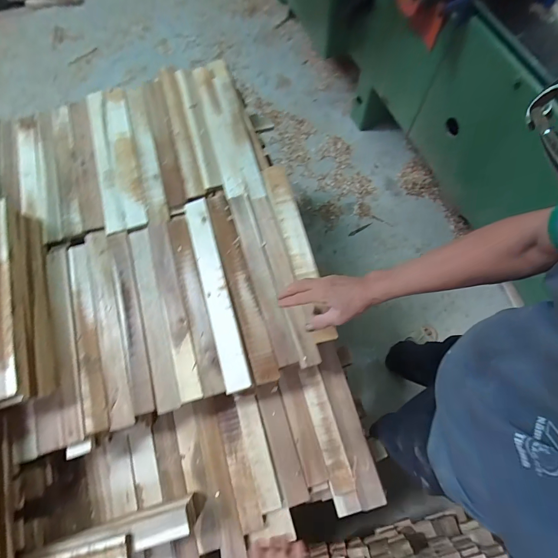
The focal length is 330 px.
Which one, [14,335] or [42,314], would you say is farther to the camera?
[42,314]

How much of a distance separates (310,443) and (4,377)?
2.121ft

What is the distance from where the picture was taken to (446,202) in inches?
67.11

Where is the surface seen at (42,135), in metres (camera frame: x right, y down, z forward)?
(-0.641, -0.391, 0.912)

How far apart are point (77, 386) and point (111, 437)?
5.72 inches

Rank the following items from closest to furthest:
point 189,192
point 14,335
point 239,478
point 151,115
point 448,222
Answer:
point 14,335 → point 239,478 → point 189,192 → point 151,115 → point 448,222

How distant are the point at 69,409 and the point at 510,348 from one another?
76.1 cm

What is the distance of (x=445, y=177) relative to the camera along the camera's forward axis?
1.721 metres

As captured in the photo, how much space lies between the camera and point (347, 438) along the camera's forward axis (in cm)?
73.7

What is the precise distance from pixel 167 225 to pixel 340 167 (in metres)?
1.172

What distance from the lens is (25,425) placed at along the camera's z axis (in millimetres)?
670

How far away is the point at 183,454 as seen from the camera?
2.407ft

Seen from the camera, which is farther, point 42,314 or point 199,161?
point 199,161

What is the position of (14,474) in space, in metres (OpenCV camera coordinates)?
(-0.519, 0.383, 0.654)

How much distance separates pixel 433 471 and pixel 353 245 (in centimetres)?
113.2

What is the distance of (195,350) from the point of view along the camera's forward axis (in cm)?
70.9

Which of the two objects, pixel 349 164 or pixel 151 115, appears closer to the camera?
pixel 151 115

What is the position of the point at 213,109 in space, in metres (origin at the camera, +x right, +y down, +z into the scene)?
(-0.177, -0.460, 0.910)

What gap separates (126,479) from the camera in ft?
2.359

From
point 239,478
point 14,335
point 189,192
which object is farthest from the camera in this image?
point 189,192

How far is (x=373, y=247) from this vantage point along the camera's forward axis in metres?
1.576

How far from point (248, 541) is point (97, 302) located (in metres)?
0.600

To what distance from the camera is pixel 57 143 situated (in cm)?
91.1
